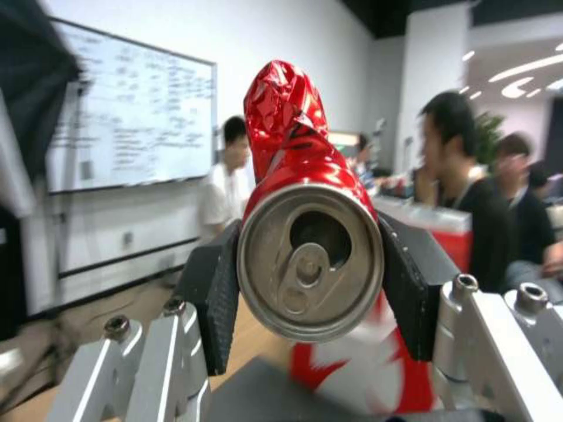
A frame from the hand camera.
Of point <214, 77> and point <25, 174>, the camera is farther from point <214, 77>.
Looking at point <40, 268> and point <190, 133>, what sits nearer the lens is point <40, 268>.
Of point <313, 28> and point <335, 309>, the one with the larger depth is point <313, 28>.
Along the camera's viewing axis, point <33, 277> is 2.04 meters out.
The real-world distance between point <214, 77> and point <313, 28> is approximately 1.97 meters.
